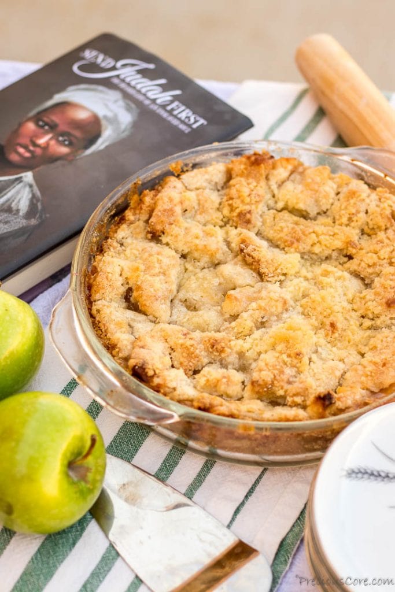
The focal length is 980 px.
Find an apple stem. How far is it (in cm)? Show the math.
Position in the image: (78, 465)
Endpoints: (74, 480), (95, 434)
Size in the image = sqrt((95 - 74)^2 + (480 - 434)^2) = 51 px
Physical size: about 2.4 cm
Distance = focal length * physical size / size in the image = 980 * 2.4 / 51 = 46.1 cm
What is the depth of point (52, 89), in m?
0.663
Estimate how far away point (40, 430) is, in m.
0.463
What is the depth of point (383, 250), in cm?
54.2
